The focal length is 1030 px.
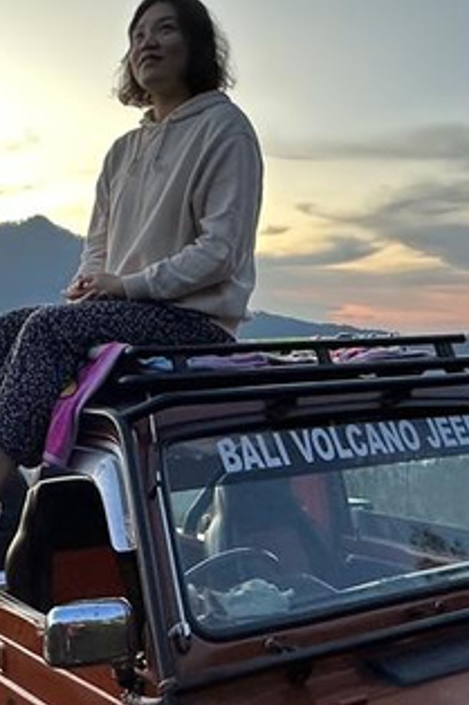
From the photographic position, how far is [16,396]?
123 inches

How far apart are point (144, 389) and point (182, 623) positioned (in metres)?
0.69

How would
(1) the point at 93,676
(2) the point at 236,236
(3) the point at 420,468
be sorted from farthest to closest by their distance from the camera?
(2) the point at 236,236
(3) the point at 420,468
(1) the point at 93,676

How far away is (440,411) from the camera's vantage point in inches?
126

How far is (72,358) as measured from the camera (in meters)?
3.22

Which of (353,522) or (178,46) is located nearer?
(353,522)

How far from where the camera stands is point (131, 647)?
2338mm

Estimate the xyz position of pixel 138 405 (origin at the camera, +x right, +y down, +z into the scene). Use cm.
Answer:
(-25, 14, 267)

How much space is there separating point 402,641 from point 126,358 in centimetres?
108

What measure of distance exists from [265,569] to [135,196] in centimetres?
179

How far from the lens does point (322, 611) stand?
8.50 ft

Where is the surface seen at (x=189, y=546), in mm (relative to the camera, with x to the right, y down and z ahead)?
(-113, 492, 2583)

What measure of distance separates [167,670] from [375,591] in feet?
2.20

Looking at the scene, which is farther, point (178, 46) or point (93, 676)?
point (178, 46)

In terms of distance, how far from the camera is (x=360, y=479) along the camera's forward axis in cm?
299

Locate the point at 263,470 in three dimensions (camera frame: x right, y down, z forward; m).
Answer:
(0.08, 0.32, 2.79)

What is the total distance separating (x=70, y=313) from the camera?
130 inches

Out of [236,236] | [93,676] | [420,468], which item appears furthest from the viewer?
[236,236]

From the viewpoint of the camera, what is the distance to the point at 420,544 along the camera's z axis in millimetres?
2950

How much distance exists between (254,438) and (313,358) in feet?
2.01

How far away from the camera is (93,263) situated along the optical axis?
418 cm

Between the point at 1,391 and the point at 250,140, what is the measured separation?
130 centimetres

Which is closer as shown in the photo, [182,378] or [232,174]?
[182,378]
